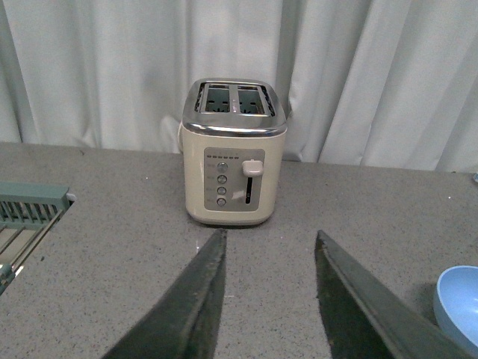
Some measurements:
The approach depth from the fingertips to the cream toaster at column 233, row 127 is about 302 mm.
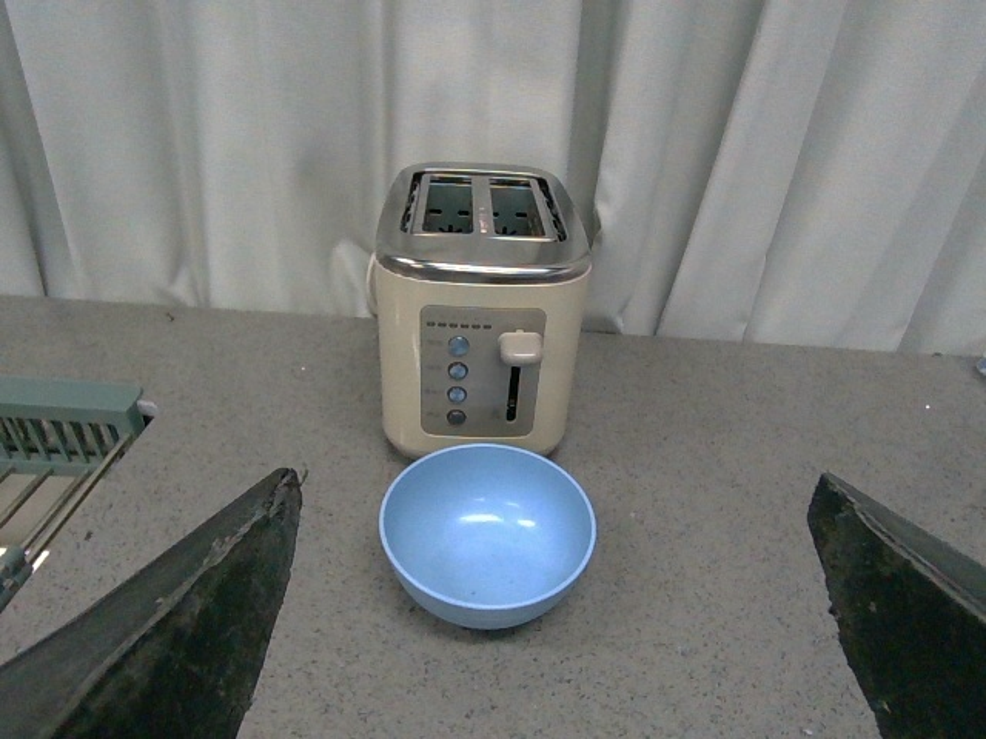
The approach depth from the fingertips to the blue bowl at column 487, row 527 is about 252 mm.
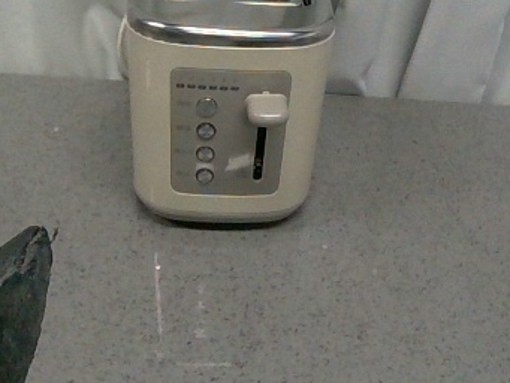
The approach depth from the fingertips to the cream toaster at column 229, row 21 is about 311 mm.
